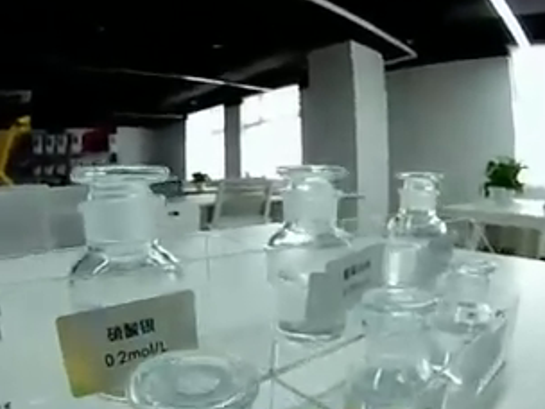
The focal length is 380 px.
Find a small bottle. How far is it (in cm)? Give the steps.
Location: (309, 239)
Opposite edges: (308, 165), (308, 339)
Span in pixels = 339 − 165 = 174 px
True span ≈ 8.6 cm
Depth = focal length × true span ÷ span in pixels = 380 × 8.6 ÷ 174 = 18.8 cm
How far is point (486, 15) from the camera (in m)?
3.044
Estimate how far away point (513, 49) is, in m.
3.368
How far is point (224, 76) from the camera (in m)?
5.370
